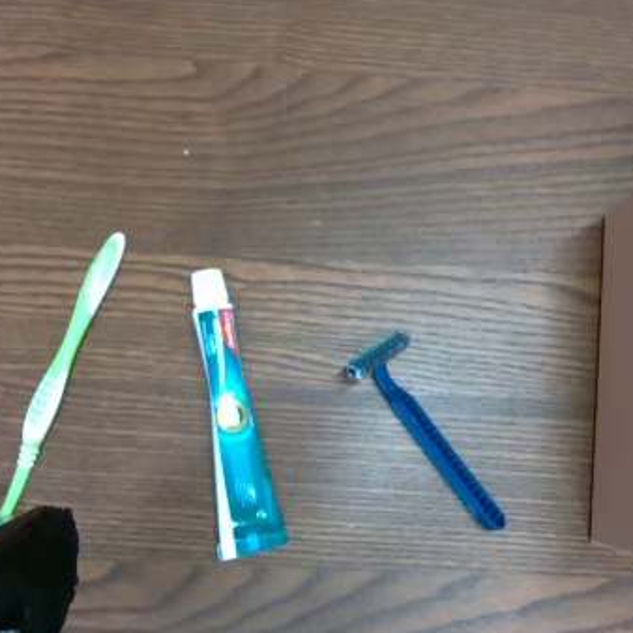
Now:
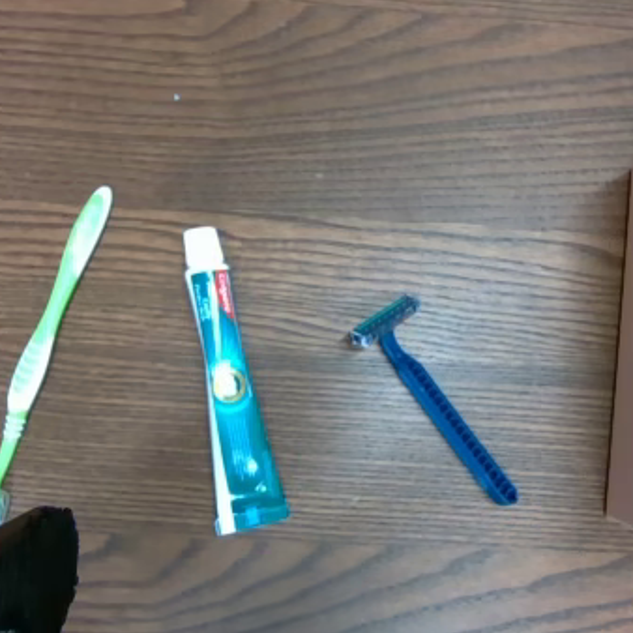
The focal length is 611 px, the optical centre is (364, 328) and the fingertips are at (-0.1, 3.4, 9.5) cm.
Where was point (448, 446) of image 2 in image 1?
[439, 474]
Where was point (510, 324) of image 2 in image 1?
[495, 359]
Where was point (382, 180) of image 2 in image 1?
[375, 227]
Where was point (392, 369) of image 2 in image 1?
[385, 402]
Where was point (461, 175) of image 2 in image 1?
[448, 222]
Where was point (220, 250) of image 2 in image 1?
[225, 290]
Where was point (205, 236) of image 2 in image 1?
[211, 278]
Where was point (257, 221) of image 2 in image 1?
[259, 265]
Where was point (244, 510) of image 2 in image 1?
[245, 536]
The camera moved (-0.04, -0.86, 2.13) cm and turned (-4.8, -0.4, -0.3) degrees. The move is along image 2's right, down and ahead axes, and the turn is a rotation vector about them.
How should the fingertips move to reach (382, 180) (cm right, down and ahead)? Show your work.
Match in image 1: (375, 227)
Lens distortion: small
Corrected for the turn = (375, 227) rotated by (4.8, 0.4, 0.3) degrees = (380, 174)
Shift in y = 174 - 180 = -6 px, too small to triangulate
Depth ≈ 31.9 cm
Right of the camera = (x - centre x) * depth / focal length = (382 - 364) * 31.9 / 611 = 0.9 cm
Down from the camera = (y - centre y) * depth / focal length = (180 - 328) * 31.9 / 611 = -7.7 cm
Offset = (right, down, depth) - fingertips = (0.9, -7.7, 31.9) - (-0.1, 3.4, 9.5) = (1.0, -11.1, 22.4) cm
If I closed now, would that point be between the fingertips? no
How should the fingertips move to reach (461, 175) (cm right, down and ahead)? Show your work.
Match in image 1: (448, 222)
Lens distortion: small
Corrected for the turn = (448, 222) rotated by (4.8, 0.4, 0.3) degrees = (455, 169)
Shift in x = 455 - 461 = -6 px, too small to triangulate
Depth ≈ 32.2 cm
Right of the camera = (x - centre x) * depth / focal length = (461 - 364) * 32.2 / 611 = 5.1 cm
Down from the camera = (y - centre y) * depth / focal length = (175 - 328) * 32.2 / 611 = -8.1 cm
Offset = (right, down, depth) - fingertips = (5.1, -8.1, 32.2) - (-0.1, 3.4, 9.5) = (5.2, -11.5, 22.7) cm
If I closed now, would that point be between the fingertips? no
